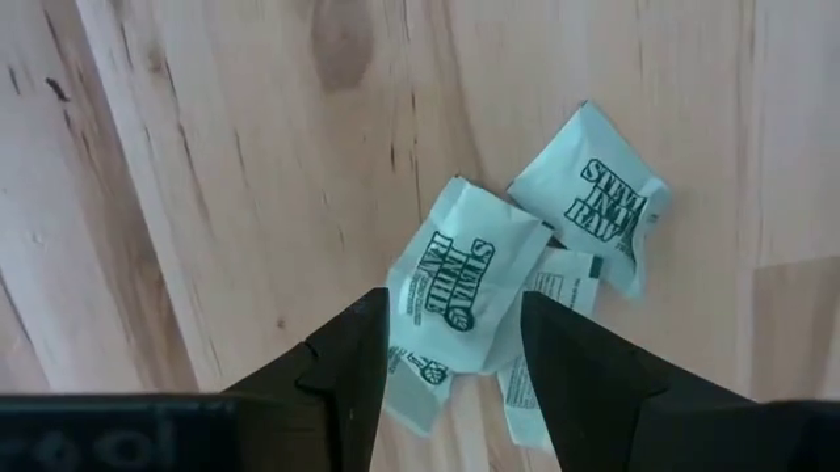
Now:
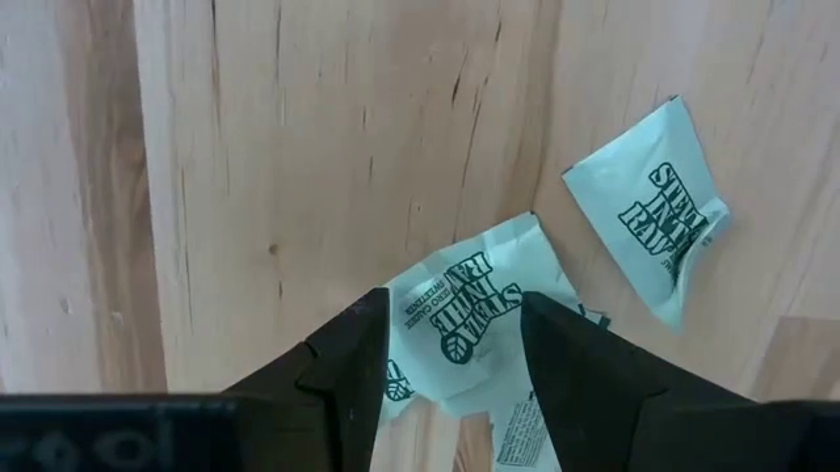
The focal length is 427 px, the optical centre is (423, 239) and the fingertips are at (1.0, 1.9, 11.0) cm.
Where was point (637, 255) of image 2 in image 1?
[590, 244]
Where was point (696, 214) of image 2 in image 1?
[636, 197]
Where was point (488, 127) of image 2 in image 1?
[429, 177]
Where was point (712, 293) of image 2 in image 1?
[676, 262]
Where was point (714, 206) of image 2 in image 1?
[653, 185]
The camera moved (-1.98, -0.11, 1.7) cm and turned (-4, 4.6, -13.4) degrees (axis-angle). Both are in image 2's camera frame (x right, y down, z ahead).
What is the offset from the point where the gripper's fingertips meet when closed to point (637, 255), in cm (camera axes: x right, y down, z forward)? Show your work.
In image 1: (590, 244)
Lens distortion: small
Without the rotation = (590, 244) rotated by (4, -4.6, 13.4) degrees = (550, 248)
Shift in x = 550 − 637 = -87 px
Pixels from centre = 550 − 423 = 127 px
Depth = (focal length × move right − pixels from centre × move ahead) / shift = (427 × (-1.98) − 127 × 1.7) / (-87) = (-845.46 − 215.9) / (-87) = -1061.36 / (-87) = 12.2 cm
Right of the camera = (x − centre x) × depth / focal length = (637 − 423) × 12.2 / 427 = 6.1 cm
Down from the camera = (y − centre y) × depth / focal length = (255 − 239) × 12.2 / 427 = 0.5 cm
Offset = (right, down, depth) − fingertips = (6.1, 0.5, 12.2) − (1.0, 1.9, 11.0) = (5.1, -1.4, 1.2) cm
Between the fingers? no
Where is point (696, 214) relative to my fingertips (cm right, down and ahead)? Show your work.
In image 1: (636, 197)
Lens distortion: small
Without the rotation = (636, 197) rotated by (4, -4.6, 13.4) degrees = (603, 214)
Shift in x = 603 − 696 = -93 px
Pixels from centre = 603 − 423 = 180 px
Depth = (focal length × move right − pixels from centre × move ahead) / shift = (427 × (-1.98) − 180 × 1.7) / (-93) = (-845.46 − 306) / (-93) = -1151.46 / (-93) = 12.4 cm
Right of the camera = (x − centre x) × depth / focal length = (696 − 423) × 12.4 / 427 = 7.9 cm
Down from the camera = (y − centre y) × depth / focal length = (214 − 239) × 12.4 / 427 = -0.7 cm
Offset = (right, down, depth) − fingertips = (7.9, -0.7, 12.4) − (1.0, 1.9, 11.0) = (6.9, -2.6, 1.4) cm
Between the fingers? no
